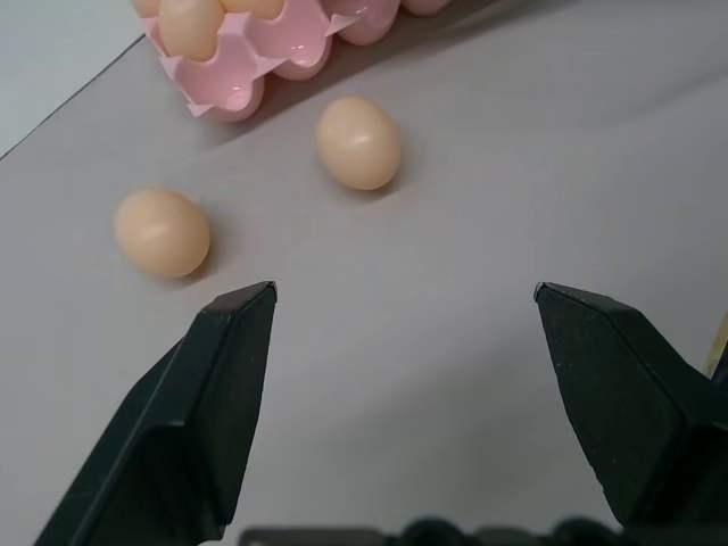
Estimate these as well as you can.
Kindly provide the distance between the spot at pixel (540, 290) and the spot at pixel (63, 205).
[1] 43 centimeters
[2] 16 centimeters
[3] 26 centimeters
[4] 10 centimeters
[3]
Can you tell how far the spot at pixel (540, 290) is from the camera?
[1] 2 centimeters
[2] 21 centimeters
[3] 5 centimeters
[4] 10 centimeters
[4]
I'd like the distance from the camera to the spot at pixel (175, 355).
[1] 1 centimeter
[2] 4 centimeters
[3] 2 centimeters
[4] 7 centimeters
[4]
Which one's further back, the spot at pixel (63, 205) or the spot at pixel (588, 393)?
[1] the spot at pixel (588, 393)
[2] the spot at pixel (63, 205)
[2]
Would you say the spot at pixel (428, 149) sits under 50 centimeters away from the camera?
[1] Yes
[2] No
[1]
